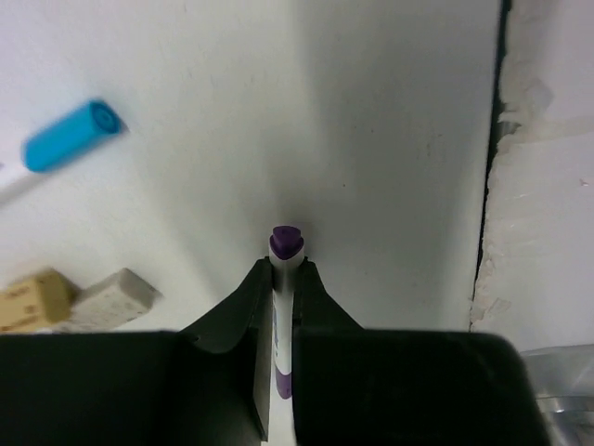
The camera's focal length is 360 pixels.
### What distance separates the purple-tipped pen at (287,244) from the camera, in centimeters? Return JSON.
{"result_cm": 13.0}

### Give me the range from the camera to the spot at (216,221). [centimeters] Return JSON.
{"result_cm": 14.1}

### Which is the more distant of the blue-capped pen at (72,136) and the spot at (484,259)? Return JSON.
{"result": "spot at (484,259)"}

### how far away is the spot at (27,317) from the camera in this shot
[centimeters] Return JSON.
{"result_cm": 15.6}

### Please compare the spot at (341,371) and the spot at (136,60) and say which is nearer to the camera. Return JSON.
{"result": "spot at (341,371)"}

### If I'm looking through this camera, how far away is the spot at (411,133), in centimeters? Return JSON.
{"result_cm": 11.5}

